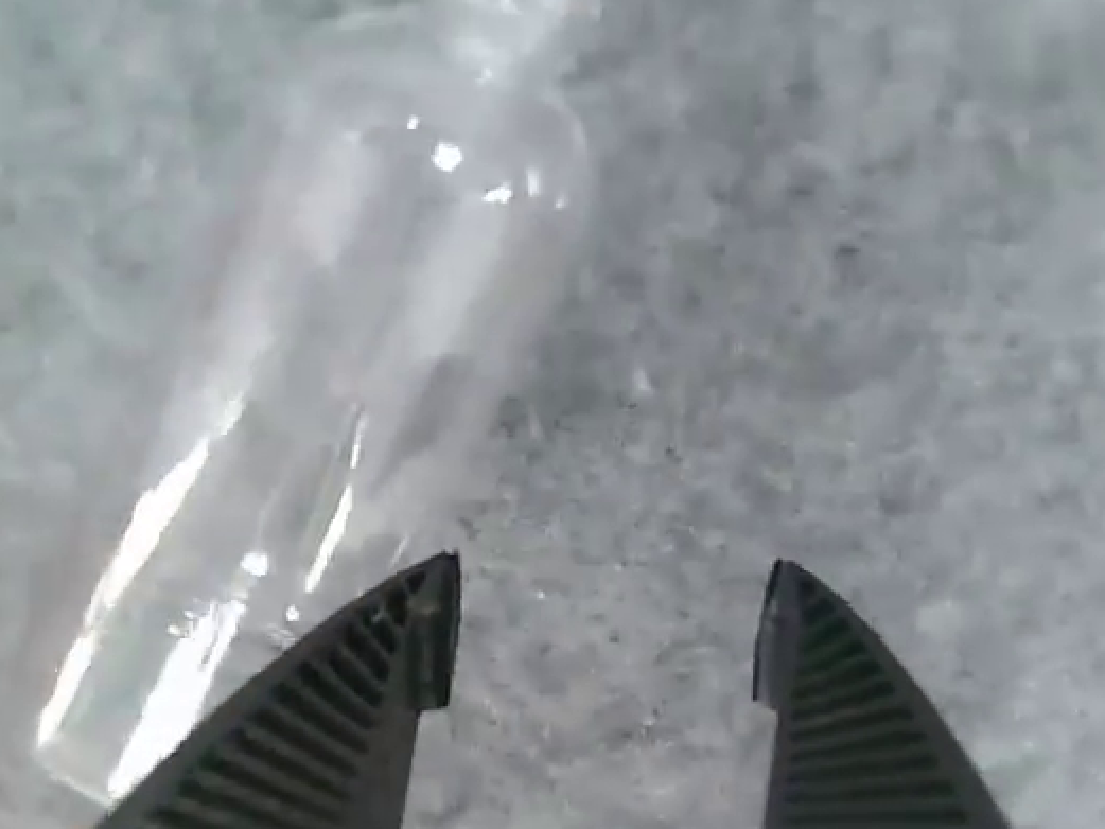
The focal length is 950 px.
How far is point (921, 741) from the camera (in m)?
0.094
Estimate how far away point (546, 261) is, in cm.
13.8
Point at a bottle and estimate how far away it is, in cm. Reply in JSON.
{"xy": [393, 259], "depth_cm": 13.8}
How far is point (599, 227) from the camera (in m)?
0.138
